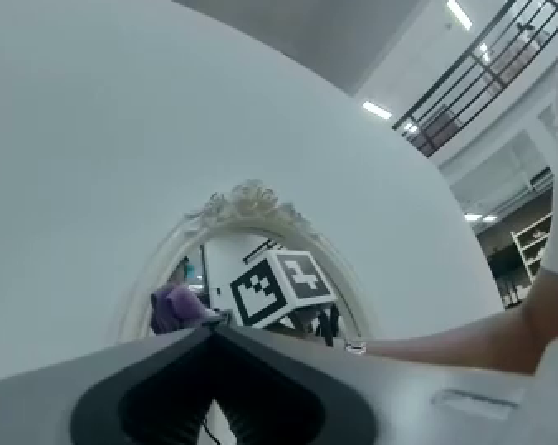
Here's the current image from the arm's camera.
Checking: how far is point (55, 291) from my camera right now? It's 24.4 centimeters away.
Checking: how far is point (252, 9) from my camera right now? It's 316.2 centimeters away.
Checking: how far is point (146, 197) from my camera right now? It's 39.2 centimeters away.
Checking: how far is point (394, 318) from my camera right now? It's 62.5 centimeters away.
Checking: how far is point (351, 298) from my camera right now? It's 56.6 centimeters away.
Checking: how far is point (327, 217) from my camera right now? It's 65.3 centimeters away.
